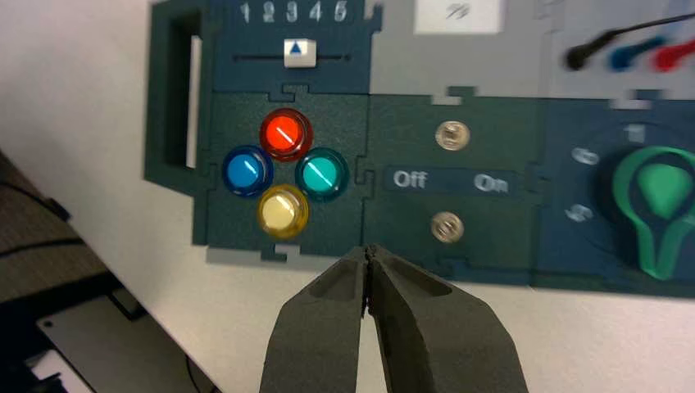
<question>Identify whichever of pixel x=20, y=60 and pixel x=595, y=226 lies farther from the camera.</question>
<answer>pixel x=20, y=60</answer>
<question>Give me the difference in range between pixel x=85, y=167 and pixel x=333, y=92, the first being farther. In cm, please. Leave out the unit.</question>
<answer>11.4</answer>
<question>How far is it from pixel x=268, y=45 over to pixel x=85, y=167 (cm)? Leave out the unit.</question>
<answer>23.6</answer>
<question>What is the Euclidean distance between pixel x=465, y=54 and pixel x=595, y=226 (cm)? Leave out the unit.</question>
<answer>12.4</answer>
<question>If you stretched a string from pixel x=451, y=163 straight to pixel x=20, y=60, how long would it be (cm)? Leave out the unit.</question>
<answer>41.2</answer>
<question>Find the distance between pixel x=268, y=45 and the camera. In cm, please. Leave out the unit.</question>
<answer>21.9</answer>
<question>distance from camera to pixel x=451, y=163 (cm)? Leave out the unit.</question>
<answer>20.6</answer>
